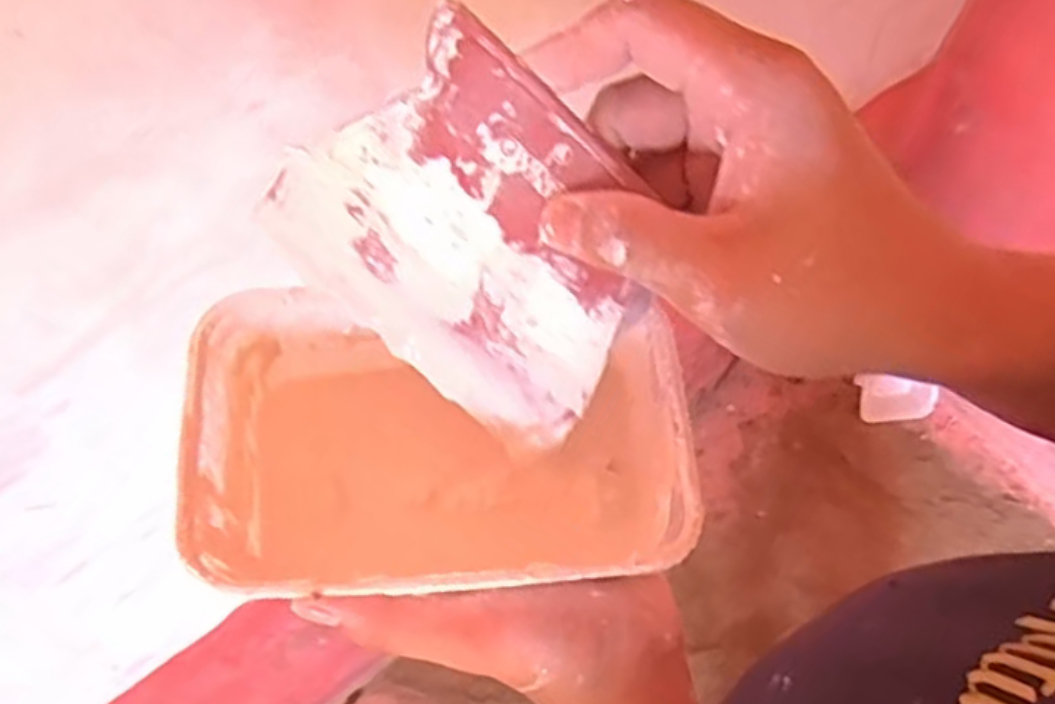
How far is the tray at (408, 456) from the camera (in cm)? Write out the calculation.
Opposite edges: (178, 446), (694, 446)
Actual size ≈ 19.1 cm
Size in pixels = 694 − 178 = 516 px
Focal length ≈ 940 px
Depth = focal length × actual size / size in pixels = 940 × 19.1 / 516 = 34.8 cm
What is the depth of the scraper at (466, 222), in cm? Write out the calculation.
Opposite edges: (288, 155), (566, 434)
Actual size ≈ 12.8 cm
Size in pixels = √((566 − 288)² + (434 − 155)²) = 394 px
Depth = focal length × actual size / size in pixels = 940 × 12.8 / 394 = 30.5 cm
